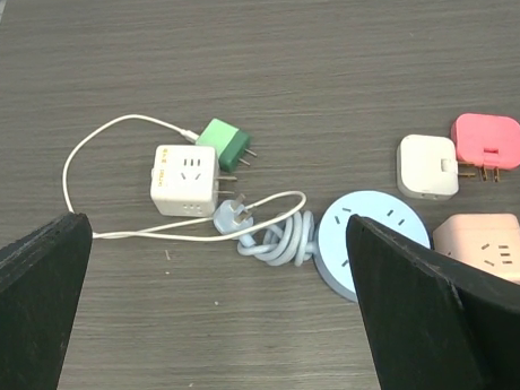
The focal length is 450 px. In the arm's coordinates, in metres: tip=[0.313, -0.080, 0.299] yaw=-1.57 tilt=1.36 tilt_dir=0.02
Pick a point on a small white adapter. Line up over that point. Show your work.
Small white adapter: at (185, 171)
Where the gripper would land: (243, 337)
Offset right in the picture ≈ -0.049 m
Offset up in the picture ≈ 0.137 m
Picture right, in the arm's axes = (cos(yaw), sin(yaw)) = (cos(-1.57), sin(-1.57)) = (0.001, -1.000)
Picture up, in the arm's axes = (-sin(yaw), cos(yaw)) = (1.000, 0.001)
Move = offset right * picture right + offset up * picture up = -0.049 * (0.001, -1.000) + 0.137 * (1.000, 0.001) = (0.137, 0.049) m
Goal = tip + move = (0.313, -0.080) + (0.137, 0.049) = (0.450, -0.031) m
Distance to move = sqrt(0.137^2 + 0.049^2) = 0.145 m
Lined up before moving (within 0.02 m)? 0.145 >= 0.02, so no
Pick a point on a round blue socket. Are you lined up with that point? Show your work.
Round blue socket: at (383, 208)
Where the gripper would land: (243, 337)
Offset right in the picture ≈ 0.133 m
Offset up in the picture ≈ 0.106 m
Picture right, in the arm's axes = (cos(yaw), sin(yaw)) = (cos(-1.57), sin(-1.57)) = (0.001, -1.000)
Picture up, in the arm's axes = (-sin(yaw), cos(yaw)) = (1.000, 0.001)
Move = offset right * picture right + offset up * picture up = 0.133 * (0.001, -1.000) + 0.106 * (1.000, 0.001) = (0.106, -0.133) m
Goal = tip + move = (0.313, -0.080) + (0.106, -0.133) = (0.419, -0.213) m
Distance to move = sqrt(0.106^2 + (-0.133)^2) = 0.170 m
Lined up (within 0.02 m)? 0.170 >= 0.02, so no
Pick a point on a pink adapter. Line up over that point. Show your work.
Pink adapter: at (490, 140)
Where the gripper would land: (243, 337)
Offset right in the picture ≈ 0.254 m
Offset up in the picture ≈ 0.180 m
Picture right, in the arm's axes = (cos(yaw), sin(yaw)) = (cos(-1.57), sin(-1.57)) = (0.001, -1.000)
Picture up, in the arm's axes = (-sin(yaw), cos(yaw)) = (1.000, 0.001)
Move = offset right * picture right + offset up * picture up = 0.254 * (0.001, -1.000) + 0.180 * (1.000, 0.001) = (0.180, -0.254) m
Goal = tip + move = (0.313, -0.080) + (0.180, -0.254) = (0.493, -0.334) m
Distance to move = sqrt(0.180^2 + (-0.254)^2) = 0.311 m
Lined up before moving (within 0.02 m)? 0.311 >= 0.02, so no
